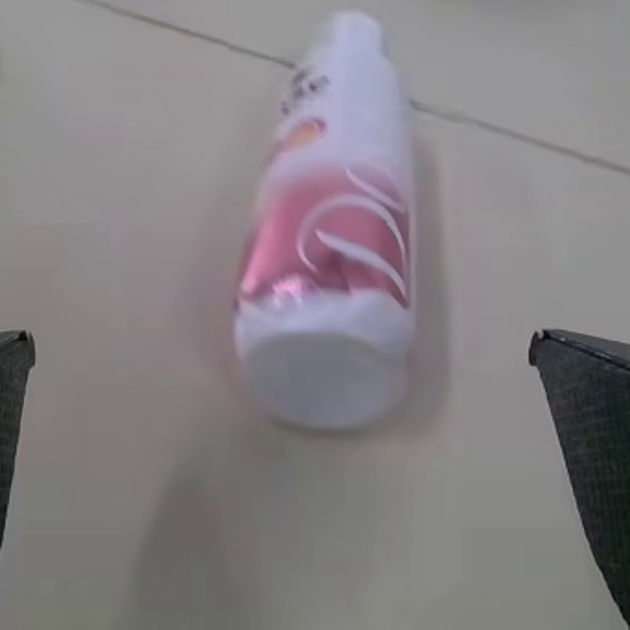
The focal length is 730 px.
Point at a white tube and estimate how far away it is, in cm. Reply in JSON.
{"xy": [330, 264], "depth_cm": 14.2}
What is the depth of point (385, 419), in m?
0.162
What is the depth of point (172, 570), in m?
0.129
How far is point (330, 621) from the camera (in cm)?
12.6
